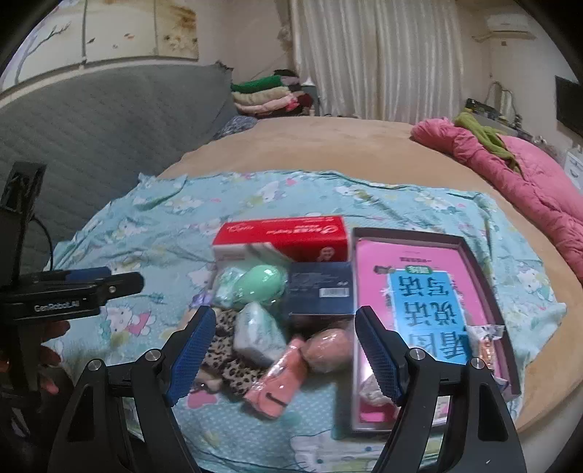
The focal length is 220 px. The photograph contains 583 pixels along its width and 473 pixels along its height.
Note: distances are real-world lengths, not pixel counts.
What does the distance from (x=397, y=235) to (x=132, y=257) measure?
51.7 cm

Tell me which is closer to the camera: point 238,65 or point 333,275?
point 333,275

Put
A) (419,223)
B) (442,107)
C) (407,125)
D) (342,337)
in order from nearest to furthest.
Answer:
(342,337)
(419,223)
(407,125)
(442,107)

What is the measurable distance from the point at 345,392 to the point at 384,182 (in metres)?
0.546

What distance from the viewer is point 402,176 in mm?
602

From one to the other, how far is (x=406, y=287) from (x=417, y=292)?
0.062 feet

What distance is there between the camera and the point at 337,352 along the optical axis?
19.1 centimetres

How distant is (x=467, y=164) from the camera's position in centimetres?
68.6

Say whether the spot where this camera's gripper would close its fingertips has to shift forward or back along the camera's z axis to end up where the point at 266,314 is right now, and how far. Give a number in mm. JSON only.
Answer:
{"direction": "forward", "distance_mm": 93}

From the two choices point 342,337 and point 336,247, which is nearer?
point 342,337

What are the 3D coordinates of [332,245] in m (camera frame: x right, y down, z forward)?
(0.054, -0.005, 0.266)

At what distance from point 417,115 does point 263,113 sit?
201.9cm

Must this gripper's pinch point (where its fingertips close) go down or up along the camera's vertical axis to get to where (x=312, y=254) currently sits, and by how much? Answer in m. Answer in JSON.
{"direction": "up", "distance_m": 0.030}

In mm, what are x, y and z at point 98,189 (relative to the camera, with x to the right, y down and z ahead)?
(-631, -200, 532)

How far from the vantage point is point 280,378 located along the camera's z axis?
0.639 ft

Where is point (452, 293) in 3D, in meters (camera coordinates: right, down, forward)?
(0.250, 0.068, 0.270)

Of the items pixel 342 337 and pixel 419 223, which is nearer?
pixel 342 337

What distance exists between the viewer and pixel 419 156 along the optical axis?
75.5 cm

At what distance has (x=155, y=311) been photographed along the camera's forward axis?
0.290 meters

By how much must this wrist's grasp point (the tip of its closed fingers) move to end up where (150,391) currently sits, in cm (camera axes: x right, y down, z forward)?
(-4.7, 1.1, -7.6)

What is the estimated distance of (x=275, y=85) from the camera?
1.533 m

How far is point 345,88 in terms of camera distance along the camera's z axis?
2.119m

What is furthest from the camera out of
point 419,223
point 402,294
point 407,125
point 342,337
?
point 407,125

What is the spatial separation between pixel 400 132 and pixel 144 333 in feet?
4.843

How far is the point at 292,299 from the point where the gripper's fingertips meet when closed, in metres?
0.103

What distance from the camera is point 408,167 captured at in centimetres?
65.5

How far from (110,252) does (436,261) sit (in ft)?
2.176
